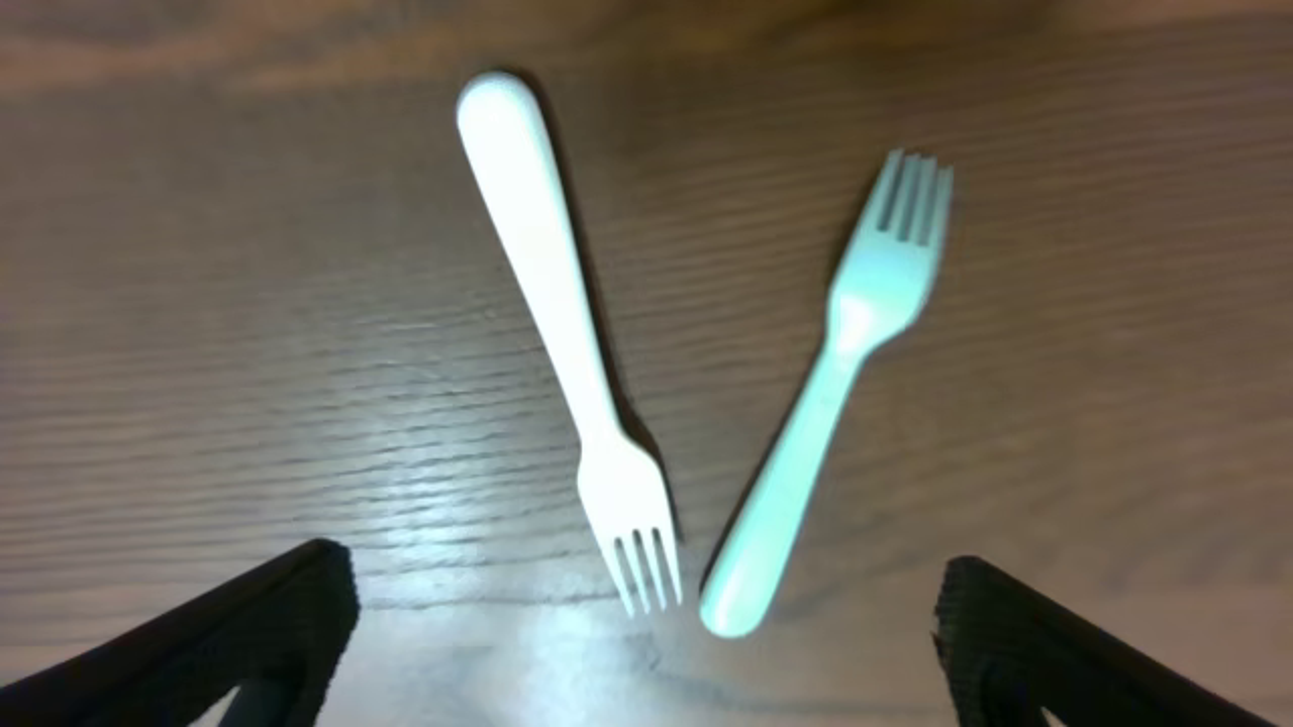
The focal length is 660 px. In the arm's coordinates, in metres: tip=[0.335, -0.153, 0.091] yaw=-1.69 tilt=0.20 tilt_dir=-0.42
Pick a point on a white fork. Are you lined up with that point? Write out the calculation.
White fork: at (500, 118)
Where the gripper would land: (621, 391)
Gap right in the image ≈ -0.032 m
Gap up in the image ≈ 0.077 m
Image right, in the arm's axes = (cos(yaw), sin(yaw)) = (cos(-1.69), sin(-1.69)) = (-0.119, -0.993)
Image up, in the arm's axes = (-sin(yaw), cos(yaw)) = (0.993, -0.119)
Move = gap right · image right + gap up · image up = -0.032 · (-0.119, -0.993) + 0.077 · (0.993, -0.119) = (0.080, 0.023) m
Goal = tip + move = (0.335, -0.153) + (0.080, 0.023) = (0.415, -0.130) m
Distance to move = √(0.080² + 0.023²) = 0.083 m
Lined up (within 0.02 m)? 0.083 ≥ 0.02, so no
